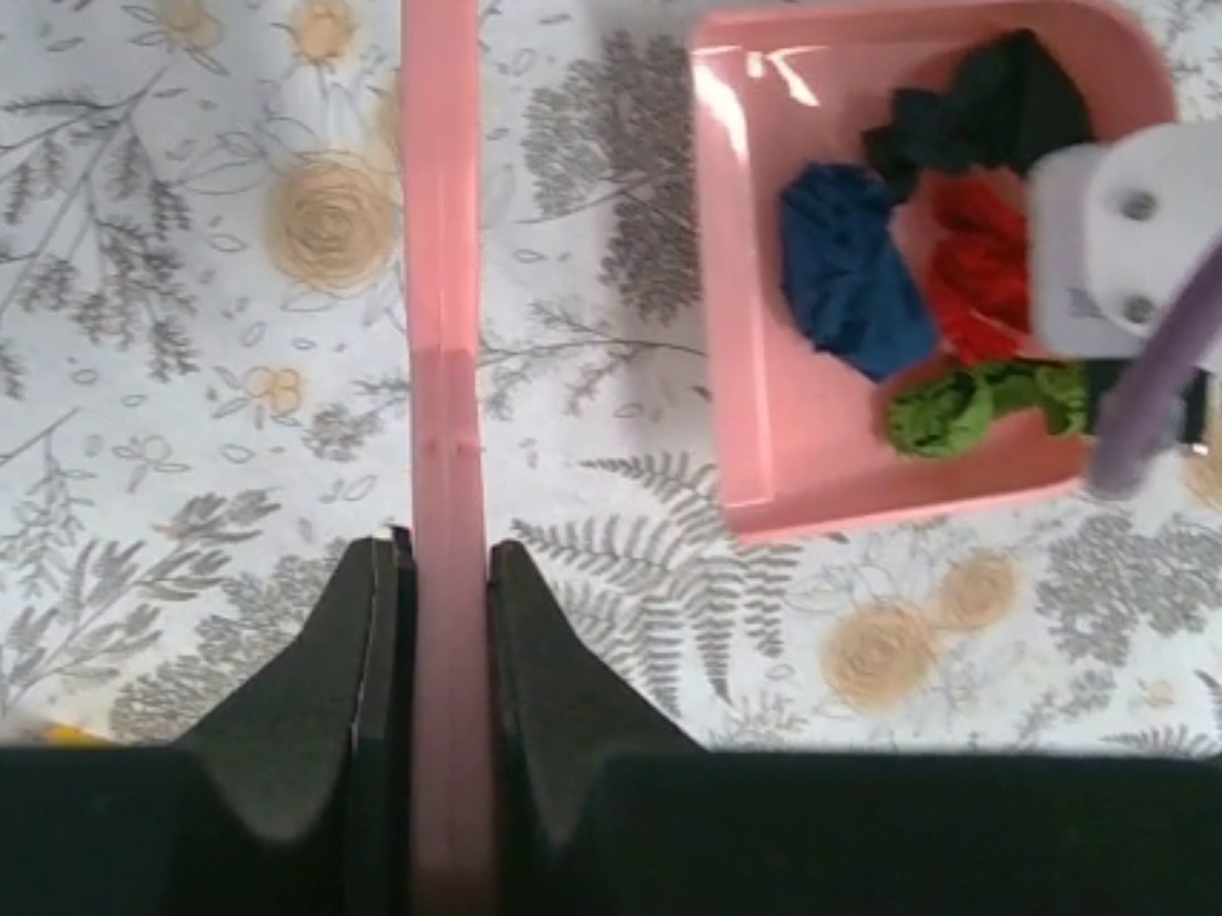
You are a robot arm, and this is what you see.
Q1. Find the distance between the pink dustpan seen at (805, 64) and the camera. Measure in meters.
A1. 0.34 m

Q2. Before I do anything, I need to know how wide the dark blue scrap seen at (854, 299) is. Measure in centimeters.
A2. 3 cm

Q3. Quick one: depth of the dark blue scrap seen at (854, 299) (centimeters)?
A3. 33 cm

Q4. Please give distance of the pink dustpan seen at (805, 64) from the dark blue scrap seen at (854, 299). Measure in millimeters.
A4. 67 mm

